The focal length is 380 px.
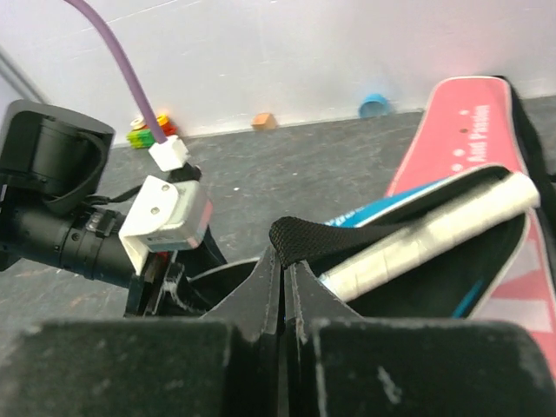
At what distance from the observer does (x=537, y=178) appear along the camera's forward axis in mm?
374

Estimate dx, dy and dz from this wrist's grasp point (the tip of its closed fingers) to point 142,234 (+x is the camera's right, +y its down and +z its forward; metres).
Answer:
(-0.084, -0.002, 0.081)

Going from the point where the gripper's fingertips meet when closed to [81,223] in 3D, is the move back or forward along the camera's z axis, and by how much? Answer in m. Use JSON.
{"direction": "forward", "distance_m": 0.109}

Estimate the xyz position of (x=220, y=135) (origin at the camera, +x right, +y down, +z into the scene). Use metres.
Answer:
(-0.110, -0.140, 0.727)

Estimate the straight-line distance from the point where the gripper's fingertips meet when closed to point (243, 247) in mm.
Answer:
364

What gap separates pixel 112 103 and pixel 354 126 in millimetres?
520

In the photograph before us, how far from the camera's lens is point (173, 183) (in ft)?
0.805

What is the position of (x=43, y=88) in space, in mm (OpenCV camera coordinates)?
(-506, -261, 821)

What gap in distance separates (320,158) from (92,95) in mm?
530

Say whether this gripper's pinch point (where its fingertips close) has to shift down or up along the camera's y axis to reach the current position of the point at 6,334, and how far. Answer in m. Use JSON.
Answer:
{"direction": "down", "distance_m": 0.170}

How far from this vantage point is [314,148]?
0.599 meters

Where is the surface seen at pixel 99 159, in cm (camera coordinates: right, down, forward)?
(-12.0, -3.3, 25.6)

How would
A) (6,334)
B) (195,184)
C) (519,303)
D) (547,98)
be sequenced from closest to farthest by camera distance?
(195,184), (519,303), (547,98), (6,334)

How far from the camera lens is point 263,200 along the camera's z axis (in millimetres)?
559

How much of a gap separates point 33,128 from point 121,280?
0.365 ft

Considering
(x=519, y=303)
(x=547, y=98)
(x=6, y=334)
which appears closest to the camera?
(x=519, y=303)

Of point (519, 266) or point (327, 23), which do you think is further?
point (327, 23)

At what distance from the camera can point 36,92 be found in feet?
2.728

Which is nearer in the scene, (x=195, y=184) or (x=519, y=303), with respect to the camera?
(x=195, y=184)

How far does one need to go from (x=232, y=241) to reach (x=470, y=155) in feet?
1.046

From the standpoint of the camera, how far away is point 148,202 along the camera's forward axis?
0.237 metres

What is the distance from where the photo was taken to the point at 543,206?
359 mm

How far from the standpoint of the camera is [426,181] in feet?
1.425

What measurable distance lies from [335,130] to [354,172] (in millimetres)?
110

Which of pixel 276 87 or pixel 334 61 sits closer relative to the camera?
pixel 334 61

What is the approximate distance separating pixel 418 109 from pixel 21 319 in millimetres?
692

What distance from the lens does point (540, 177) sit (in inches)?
14.68
